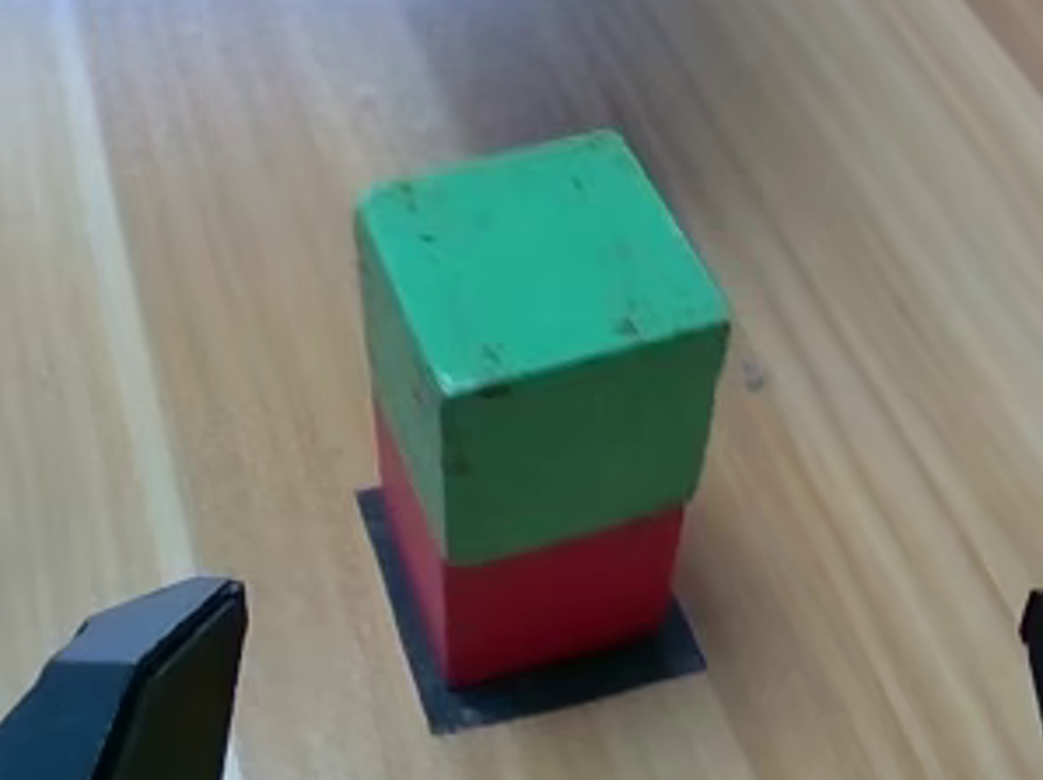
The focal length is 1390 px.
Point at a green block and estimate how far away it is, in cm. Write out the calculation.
Position in the image: (544, 306)
Endpoints: (502, 155), (593, 529)
Span in pixels = √((593 - 502)² + (529 - 155)²) = 385 px
True span ≈ 5.4 cm
Distance from the camera = focal length × true span / span in pixels = 1390 × 5.4 / 385 = 19.5 cm
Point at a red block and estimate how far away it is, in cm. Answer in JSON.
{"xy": [589, 592], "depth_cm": 22.4}
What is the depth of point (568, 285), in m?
0.18
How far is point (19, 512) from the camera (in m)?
0.25
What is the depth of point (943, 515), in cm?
26.0
